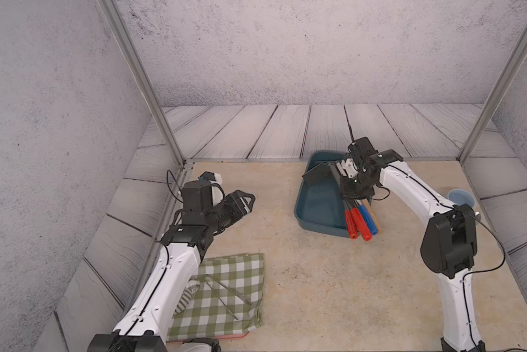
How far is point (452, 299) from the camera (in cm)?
61.1
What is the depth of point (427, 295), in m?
0.877
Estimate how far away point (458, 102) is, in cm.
107.5
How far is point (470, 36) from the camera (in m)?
0.899
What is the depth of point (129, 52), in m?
0.897
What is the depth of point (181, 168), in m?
1.258
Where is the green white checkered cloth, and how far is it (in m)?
(228, 303), 0.859 m
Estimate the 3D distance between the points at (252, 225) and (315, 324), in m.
0.386
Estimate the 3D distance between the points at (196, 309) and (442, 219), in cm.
70.2
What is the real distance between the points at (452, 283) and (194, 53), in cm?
94.3
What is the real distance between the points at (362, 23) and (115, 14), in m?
0.692
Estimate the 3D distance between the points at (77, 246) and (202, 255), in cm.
36.1
